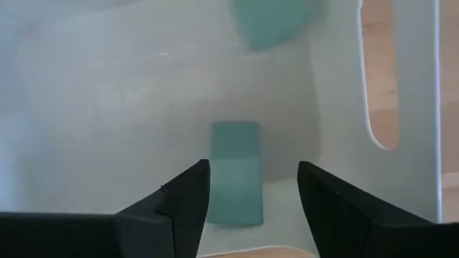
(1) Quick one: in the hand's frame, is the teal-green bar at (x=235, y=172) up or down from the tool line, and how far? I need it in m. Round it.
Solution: It's 0.02 metres down.
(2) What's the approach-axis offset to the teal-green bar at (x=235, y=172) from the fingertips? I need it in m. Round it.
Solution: Roughly 0.04 metres ahead of the tips.
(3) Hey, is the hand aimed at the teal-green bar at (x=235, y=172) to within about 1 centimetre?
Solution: no
